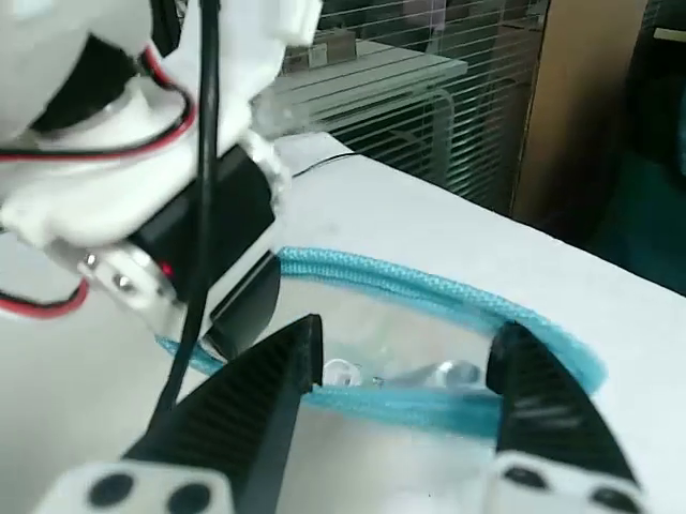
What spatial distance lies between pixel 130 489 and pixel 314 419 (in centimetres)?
26.7

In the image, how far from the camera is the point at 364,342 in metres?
0.382

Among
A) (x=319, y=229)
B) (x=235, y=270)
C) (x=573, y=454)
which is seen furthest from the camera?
(x=319, y=229)

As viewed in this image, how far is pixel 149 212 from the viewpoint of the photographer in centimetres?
9.9

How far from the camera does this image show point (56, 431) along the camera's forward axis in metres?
0.322

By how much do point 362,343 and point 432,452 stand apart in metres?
0.102

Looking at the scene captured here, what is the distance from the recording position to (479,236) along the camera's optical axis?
50.0 centimetres

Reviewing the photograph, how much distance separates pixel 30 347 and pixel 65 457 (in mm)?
119

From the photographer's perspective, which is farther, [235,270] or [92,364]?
[92,364]

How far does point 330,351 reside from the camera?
1.233ft

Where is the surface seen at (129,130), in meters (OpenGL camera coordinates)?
(-0.048, 0.027, -0.104)

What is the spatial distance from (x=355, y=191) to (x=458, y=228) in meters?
0.139

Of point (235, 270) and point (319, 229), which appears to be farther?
point (319, 229)

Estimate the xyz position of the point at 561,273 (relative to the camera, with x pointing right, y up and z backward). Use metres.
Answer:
(0.192, -0.015, -0.450)

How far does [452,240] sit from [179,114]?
41.3 centimetres

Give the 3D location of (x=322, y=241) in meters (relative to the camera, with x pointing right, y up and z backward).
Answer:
(-0.034, 0.016, -0.497)

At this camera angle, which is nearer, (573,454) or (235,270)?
(573,454)

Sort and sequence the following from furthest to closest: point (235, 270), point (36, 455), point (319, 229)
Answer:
point (319, 229), point (36, 455), point (235, 270)

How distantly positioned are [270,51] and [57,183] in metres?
0.058

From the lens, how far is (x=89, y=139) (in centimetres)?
10.1

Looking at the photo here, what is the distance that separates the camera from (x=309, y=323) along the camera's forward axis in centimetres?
12.8

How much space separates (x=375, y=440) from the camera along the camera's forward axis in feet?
1.032

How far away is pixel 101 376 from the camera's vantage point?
358 mm
